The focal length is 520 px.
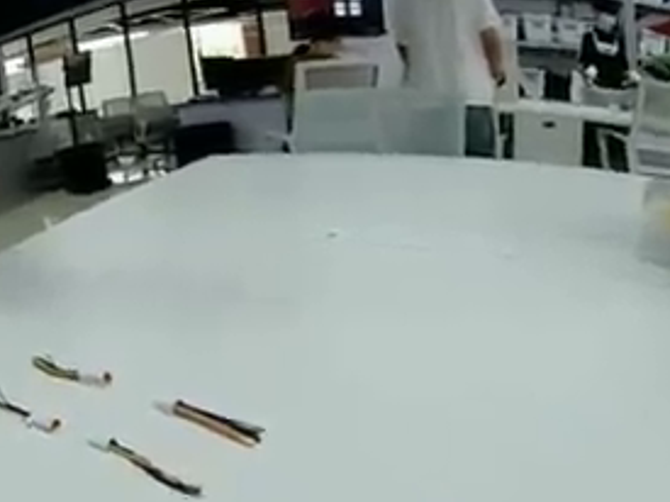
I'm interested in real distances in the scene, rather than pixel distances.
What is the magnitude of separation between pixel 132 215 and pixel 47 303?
1.105 feet

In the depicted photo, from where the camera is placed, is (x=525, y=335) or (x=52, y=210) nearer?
(x=525, y=335)

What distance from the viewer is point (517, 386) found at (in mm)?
344

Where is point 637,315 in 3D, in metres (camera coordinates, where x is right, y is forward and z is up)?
(0.297, 0.435, -0.050)

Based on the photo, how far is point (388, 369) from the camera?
37.0cm

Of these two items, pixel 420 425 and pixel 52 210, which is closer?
pixel 420 425

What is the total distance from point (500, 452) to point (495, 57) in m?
2.500

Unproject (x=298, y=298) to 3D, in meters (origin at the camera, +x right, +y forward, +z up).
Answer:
(-0.034, 0.486, -0.045)

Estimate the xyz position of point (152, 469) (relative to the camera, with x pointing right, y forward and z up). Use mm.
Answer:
(-103, 268, -128)

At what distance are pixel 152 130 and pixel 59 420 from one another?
5484 millimetres

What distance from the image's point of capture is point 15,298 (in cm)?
51.0

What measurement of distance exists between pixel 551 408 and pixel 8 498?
352 millimetres

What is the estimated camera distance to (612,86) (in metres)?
3.599

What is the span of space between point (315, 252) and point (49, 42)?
20.474 ft

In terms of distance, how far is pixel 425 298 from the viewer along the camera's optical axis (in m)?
0.479

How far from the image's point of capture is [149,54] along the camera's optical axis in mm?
5528

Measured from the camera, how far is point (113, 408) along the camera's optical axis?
12.74 inches

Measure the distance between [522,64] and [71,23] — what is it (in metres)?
5.031

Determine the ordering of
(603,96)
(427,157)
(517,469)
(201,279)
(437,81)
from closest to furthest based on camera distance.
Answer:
1. (517,469)
2. (201,279)
3. (427,157)
4. (437,81)
5. (603,96)

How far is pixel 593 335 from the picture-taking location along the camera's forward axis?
40.6 cm

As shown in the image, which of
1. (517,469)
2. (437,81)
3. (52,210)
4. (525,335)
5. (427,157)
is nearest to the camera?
(517,469)

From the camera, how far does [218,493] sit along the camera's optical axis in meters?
0.253

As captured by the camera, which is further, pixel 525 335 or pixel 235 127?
pixel 235 127
